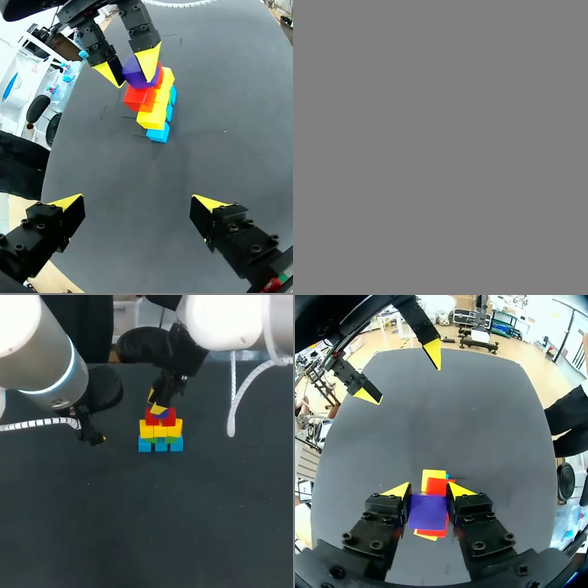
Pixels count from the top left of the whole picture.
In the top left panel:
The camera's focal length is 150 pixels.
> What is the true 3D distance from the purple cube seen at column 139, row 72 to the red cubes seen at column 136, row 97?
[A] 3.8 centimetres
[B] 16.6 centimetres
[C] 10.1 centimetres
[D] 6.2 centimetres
[A]
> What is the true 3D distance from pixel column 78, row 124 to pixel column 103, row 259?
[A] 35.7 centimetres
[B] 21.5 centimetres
[A]
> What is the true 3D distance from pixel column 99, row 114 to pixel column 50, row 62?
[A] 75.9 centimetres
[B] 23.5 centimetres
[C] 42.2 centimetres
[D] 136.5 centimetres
[D]
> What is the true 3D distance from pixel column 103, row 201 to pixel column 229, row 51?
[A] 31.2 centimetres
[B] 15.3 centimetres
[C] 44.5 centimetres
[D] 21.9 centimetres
[C]
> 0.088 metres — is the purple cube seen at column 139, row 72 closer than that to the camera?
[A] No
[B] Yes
[A]
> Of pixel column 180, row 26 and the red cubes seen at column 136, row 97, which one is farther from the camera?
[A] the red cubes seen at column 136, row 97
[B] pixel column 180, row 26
[B]
